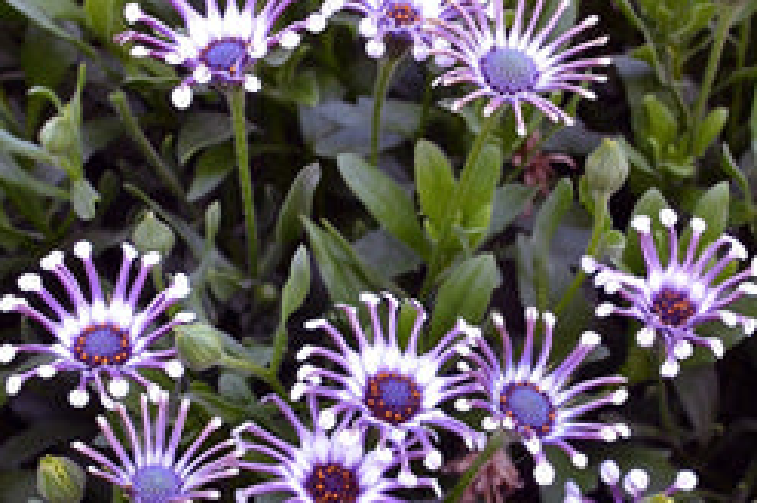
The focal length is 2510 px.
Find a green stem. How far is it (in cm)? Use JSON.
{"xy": [246, 176], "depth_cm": 56.6}
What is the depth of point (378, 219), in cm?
59.8
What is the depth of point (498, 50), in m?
0.595
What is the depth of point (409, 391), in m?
0.554
